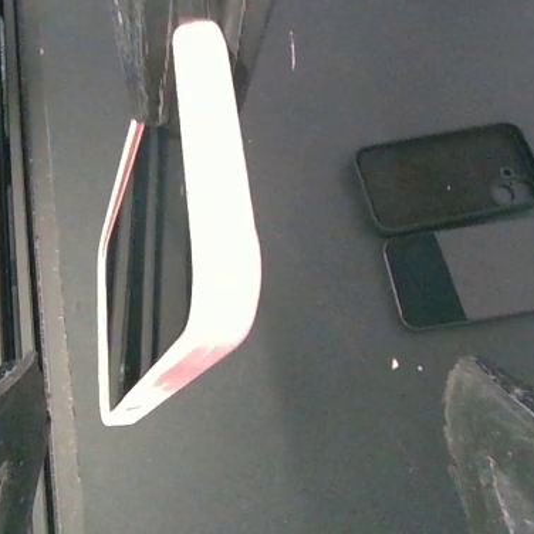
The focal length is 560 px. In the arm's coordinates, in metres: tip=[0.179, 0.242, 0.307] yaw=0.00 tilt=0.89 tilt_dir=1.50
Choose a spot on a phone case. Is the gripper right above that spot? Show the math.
Phone case: pixel (479, 172)
Spot straight below the gripper: (209, 433)
Offset right in the image ≈ 0.214 m
Offset up in the image ≈ 0.195 m
Image right, in the arm's axes = (cos(yaw), sin(yaw)) = (cos(0.00), sin(0.00)) = (1.000, 0.000)
Image up, in the arm's axes = (-sin(yaw), cos(yaw)) = (0.000, 1.000)
Move = offset right × image right + offset up × image up = 0.214 × (1.000, 0.000) + 0.195 × (0.000, 1.000) = (0.214, 0.195) m
New position = tip + move = (0.179, 0.242) + (0.214, 0.195) = (0.393, 0.437) m
Distance to move = √(0.214² + 0.195²) = 0.290 m
Lined up (within 0.02 m)? 0.290 ≥ 0.02, so no
